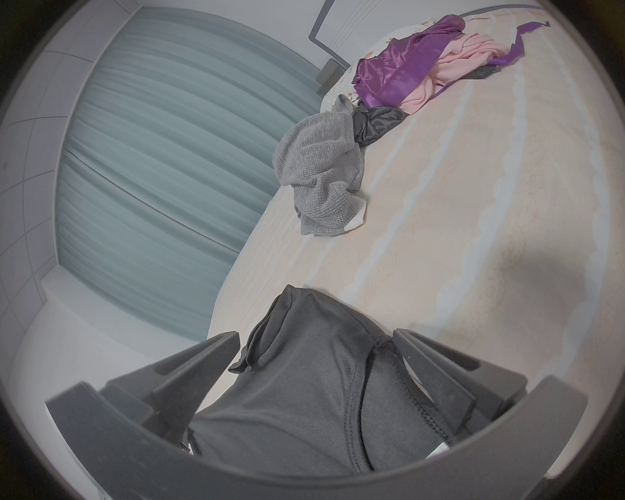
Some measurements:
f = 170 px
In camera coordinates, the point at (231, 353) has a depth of 8.0 cm.
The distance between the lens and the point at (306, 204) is 20.2 cm.
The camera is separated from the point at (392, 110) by 21.7 cm.
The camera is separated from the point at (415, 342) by 7.0 cm.
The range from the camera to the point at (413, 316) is 10.0 cm.
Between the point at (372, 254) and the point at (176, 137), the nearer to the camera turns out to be the point at (372, 254).
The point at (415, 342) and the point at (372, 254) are 9.8 cm apart.
